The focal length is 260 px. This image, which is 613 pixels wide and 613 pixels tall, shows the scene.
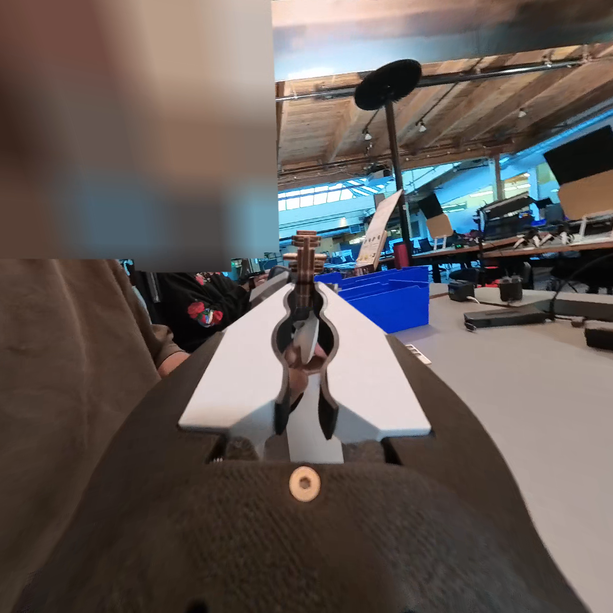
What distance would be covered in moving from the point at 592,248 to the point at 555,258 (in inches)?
12.63

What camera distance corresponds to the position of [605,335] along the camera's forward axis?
1.185ft

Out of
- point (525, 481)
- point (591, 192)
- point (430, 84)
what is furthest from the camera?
point (430, 84)

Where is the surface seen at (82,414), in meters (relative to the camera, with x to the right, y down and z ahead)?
(-0.161, 0.078, 0.185)

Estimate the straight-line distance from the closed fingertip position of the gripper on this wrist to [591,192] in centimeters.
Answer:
214.9

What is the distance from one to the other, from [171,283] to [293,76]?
220.6 cm

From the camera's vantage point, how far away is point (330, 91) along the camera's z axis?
332.0 centimetres

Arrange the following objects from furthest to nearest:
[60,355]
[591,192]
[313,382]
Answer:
[591,192], [313,382], [60,355]

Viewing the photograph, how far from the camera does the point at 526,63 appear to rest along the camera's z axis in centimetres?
396.6

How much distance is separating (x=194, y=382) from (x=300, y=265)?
0.260 feet

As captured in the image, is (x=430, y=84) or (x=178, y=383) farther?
(x=430, y=84)

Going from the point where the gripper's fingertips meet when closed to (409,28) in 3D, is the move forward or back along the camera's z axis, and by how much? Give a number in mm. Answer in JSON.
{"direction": "forward", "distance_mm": 1921}

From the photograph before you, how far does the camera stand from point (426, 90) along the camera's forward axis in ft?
13.903

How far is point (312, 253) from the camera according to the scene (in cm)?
13.3

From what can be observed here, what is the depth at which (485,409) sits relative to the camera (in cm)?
29.4

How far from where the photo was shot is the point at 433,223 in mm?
2761

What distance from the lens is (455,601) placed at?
37mm

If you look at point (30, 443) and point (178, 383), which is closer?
point (178, 383)

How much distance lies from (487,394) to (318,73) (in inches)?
109.56

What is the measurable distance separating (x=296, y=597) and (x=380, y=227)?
1.488 metres

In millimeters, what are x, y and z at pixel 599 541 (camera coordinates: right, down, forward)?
(181, 145, 158)

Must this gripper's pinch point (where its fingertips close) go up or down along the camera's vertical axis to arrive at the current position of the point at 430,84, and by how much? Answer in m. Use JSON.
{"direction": "up", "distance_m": 3.002}

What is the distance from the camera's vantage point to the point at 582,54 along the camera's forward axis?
3948 millimetres

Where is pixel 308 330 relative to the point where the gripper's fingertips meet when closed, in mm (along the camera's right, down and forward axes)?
(2, 36, 74)

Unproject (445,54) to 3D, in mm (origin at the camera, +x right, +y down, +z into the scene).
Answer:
(1186, -2148, 2189)

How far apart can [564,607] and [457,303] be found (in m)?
0.850
